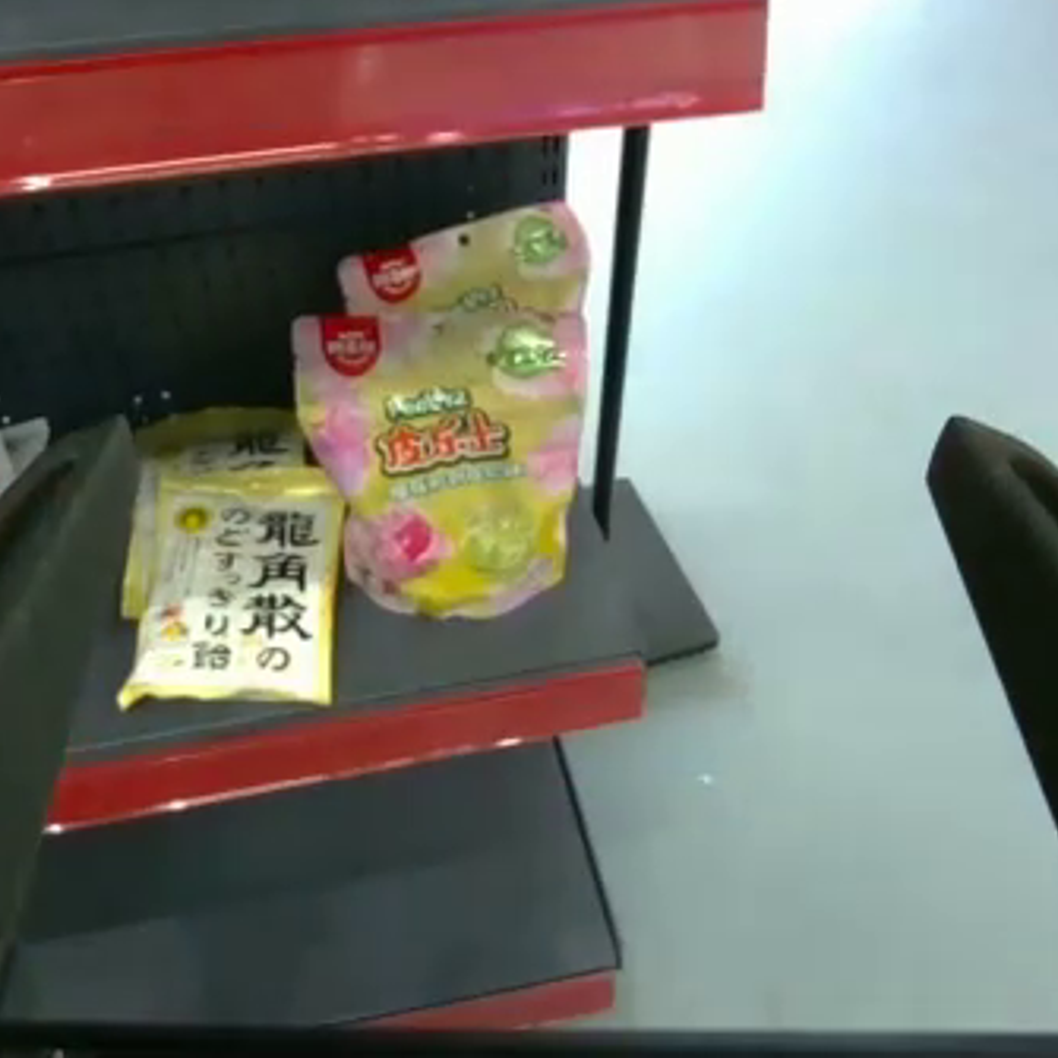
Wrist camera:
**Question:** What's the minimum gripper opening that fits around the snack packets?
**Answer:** Something like 12.2 centimeters.

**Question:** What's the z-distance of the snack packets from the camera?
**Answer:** Its depth is about 70.1 centimeters.

